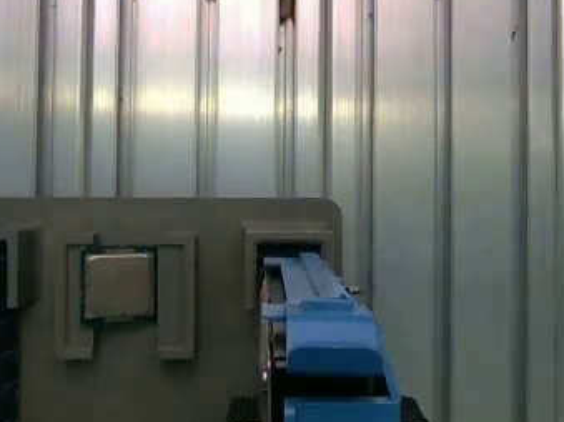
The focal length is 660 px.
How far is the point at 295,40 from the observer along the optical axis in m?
0.331

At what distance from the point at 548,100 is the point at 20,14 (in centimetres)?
27.2

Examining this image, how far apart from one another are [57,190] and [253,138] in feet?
0.331

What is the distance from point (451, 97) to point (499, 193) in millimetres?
55

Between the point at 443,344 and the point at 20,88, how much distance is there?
24.9 cm

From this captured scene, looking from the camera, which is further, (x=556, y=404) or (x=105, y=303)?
(x=556, y=404)

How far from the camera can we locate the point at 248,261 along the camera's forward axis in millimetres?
308

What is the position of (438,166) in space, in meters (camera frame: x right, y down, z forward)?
(0.080, -0.023, 0.339)

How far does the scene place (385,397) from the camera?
12.4 cm

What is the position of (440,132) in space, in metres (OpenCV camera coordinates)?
(0.081, -0.041, 0.339)

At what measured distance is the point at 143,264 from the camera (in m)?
0.315

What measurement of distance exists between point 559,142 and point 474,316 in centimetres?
10.0

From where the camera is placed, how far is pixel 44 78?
1.076 feet

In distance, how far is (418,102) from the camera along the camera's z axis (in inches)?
13.19

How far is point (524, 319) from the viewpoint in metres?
0.343

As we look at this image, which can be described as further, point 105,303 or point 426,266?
point 426,266

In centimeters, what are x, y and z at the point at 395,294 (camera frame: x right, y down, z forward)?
(5.7, 4.2, 33.7)

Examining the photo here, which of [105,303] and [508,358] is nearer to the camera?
[105,303]

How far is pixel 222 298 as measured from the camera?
0.322m

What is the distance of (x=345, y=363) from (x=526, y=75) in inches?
10.32

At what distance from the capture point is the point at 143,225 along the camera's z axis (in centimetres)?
32.1
